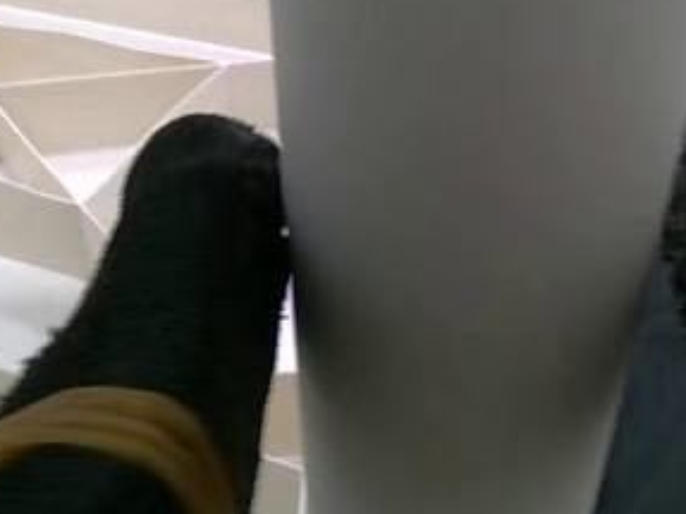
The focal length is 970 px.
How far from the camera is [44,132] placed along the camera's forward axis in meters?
0.39

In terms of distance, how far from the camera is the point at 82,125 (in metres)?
0.40

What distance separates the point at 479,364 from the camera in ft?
0.27

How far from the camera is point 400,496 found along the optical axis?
0.10 meters

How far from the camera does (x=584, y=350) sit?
0.09 metres

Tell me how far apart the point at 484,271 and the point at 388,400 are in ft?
0.06

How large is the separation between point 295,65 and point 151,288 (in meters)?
0.02

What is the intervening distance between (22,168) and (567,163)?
0.33 meters

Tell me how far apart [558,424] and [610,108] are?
0.03 m

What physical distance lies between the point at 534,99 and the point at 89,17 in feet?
1.52

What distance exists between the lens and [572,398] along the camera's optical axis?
0.09m

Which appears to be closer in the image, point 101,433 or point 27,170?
point 101,433

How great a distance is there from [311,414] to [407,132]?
0.04 meters

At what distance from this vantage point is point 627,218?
77mm

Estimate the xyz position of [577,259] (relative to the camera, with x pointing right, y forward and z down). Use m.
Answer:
(0.019, 0.077, 0.000)

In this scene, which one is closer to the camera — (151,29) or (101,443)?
(101,443)

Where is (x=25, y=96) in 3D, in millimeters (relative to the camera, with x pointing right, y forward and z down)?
(-128, 389, -65)

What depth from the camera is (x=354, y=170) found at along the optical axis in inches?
2.92

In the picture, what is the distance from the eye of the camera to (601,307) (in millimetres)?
82

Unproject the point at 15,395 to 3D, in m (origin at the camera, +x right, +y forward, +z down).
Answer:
(-0.021, 0.066, 0.009)
